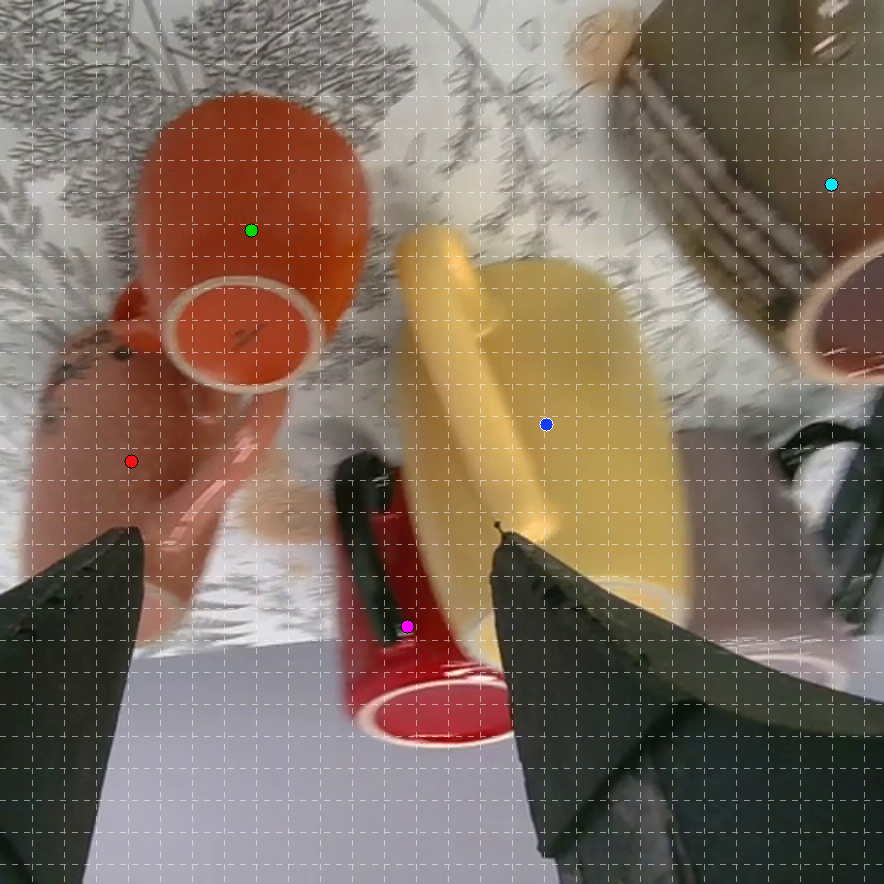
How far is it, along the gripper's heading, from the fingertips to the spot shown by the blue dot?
About 5.0 cm.
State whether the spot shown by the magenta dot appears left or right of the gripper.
Right.
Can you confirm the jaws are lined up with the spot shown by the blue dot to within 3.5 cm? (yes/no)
No.
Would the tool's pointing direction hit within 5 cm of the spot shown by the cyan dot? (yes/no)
No.
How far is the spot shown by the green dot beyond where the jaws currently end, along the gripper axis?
About 7.0 cm.
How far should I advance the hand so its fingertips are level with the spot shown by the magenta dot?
About 4.6 cm.
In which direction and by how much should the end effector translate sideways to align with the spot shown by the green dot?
1.5 cm to the left.
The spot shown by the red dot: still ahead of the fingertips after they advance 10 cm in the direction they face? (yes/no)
No.
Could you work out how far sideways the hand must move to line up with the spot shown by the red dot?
5.2 cm to the left.
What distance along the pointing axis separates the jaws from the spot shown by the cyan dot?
About 4.2 cm.
